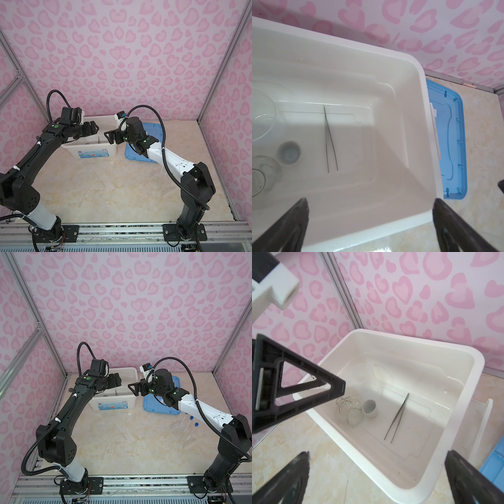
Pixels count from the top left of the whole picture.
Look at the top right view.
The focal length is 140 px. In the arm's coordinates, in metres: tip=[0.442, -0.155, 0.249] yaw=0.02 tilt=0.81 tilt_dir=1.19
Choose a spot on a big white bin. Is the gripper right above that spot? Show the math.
Big white bin: pixel (419, 130)
Spot straight below the gripper: (326, 179)
Error right in the image ≈ 0.132 m
Error up in the image ≈ 0.078 m
Image right, in the arm's axes = (cos(yaw), sin(yaw)) = (cos(0.02), sin(0.02)) = (1.000, 0.020)
Image up, in the arm's axes = (-sin(yaw), cos(yaw)) = (-0.020, 1.000)
Move = error right × image right + error up × image up = 0.132 × (1.000, 0.020) + 0.078 × (-0.020, 1.000) = (0.130, 0.081) m
Target = tip + move = (0.442, -0.155) + (0.130, 0.081) = (0.572, -0.074) m
Distance to move = √(0.130² + 0.081²) = 0.153 m
Lined up (within 0.02 m)? 0.153 ≥ 0.02, so no
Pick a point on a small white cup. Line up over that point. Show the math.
Small white cup: pixel (289, 153)
Spot straight below the gripper: (326, 179)
Error right in the image ≈ -0.075 m
Error up in the image ≈ 0.049 m
Image right, in the arm's axes = (cos(yaw), sin(yaw)) = (cos(0.02), sin(0.02)) = (1.000, 0.020)
Image up, in the arm's axes = (-sin(yaw), cos(yaw)) = (-0.020, 1.000)
Move = error right × image right + error up × image up = -0.075 × (1.000, 0.020) + 0.049 × (-0.020, 1.000) = (-0.076, 0.048) m
Target = tip + move = (0.442, -0.155) + (-0.076, 0.048) = (0.366, -0.107) m
Distance to move = √((-0.076)² + 0.048²) = 0.090 m
Lined up already (within 0.02 m)? 0.090 ≥ 0.02, so no
